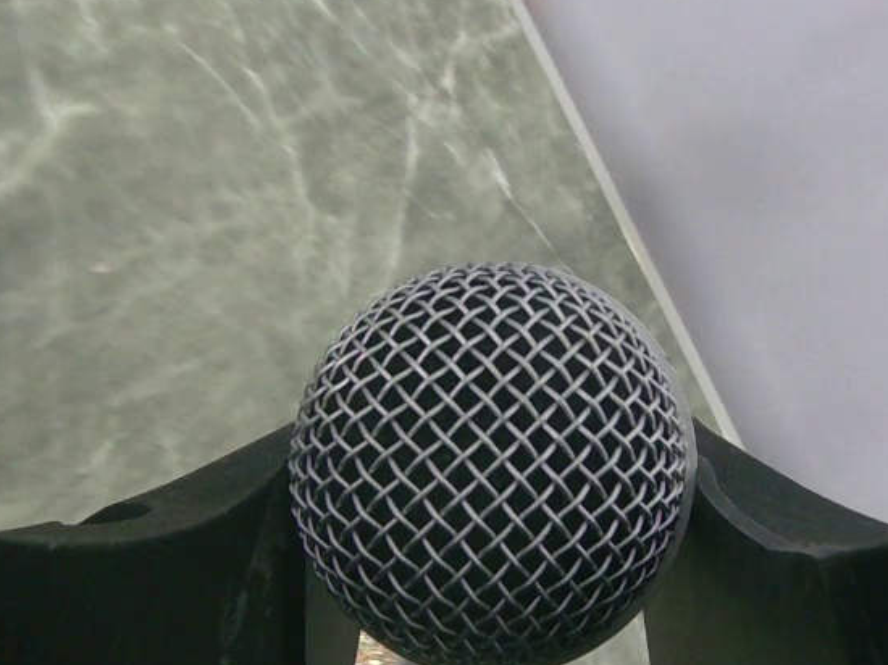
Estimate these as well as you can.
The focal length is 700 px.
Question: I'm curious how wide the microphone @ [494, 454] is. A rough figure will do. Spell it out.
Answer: Two inches.

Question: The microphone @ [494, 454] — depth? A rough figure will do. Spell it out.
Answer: Three inches.

